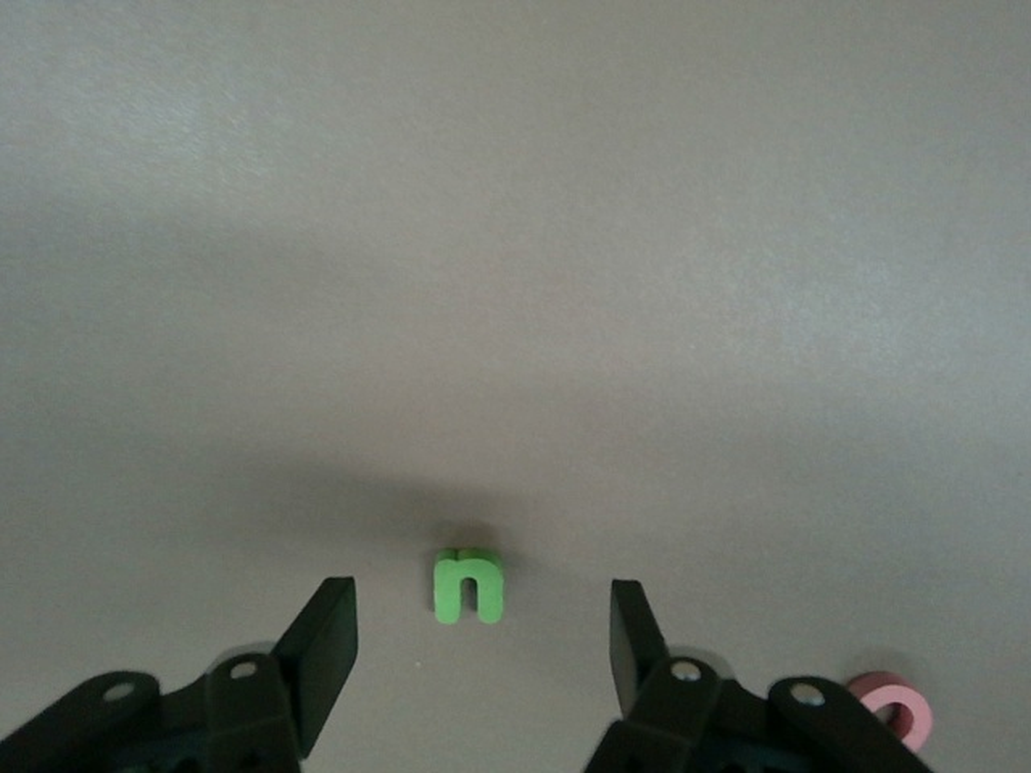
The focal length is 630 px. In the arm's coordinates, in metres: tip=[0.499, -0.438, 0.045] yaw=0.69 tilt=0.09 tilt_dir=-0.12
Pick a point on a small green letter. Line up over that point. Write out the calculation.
Small green letter: pixel (469, 585)
Going straight down, the gripper lands at: (481, 561)
Error right in the image ≈ -0.004 m
Error up in the image ≈ -0.012 m
Image right, in the arm's axes = (cos(yaw), sin(yaw)) = (cos(0.69), sin(0.69)) = (0.771, 0.637)
Image up, in the arm's axes = (-sin(yaw), cos(yaw)) = (-0.637, 0.771)
Move = error right * image right + error up * image up = -0.004 * (0.771, 0.637) + (-0.012) * (-0.637, 0.771) = (0.005, -0.012) m
Target = tip + move = (0.499, -0.438) + (0.005, -0.012) = (0.504, -0.450) m
Length of the move = sqrt(0.005^2 + (-0.012)^2) = 0.013 m
Lined up before the move (within 0.02 m)? 0.013 < 0.02, so yes
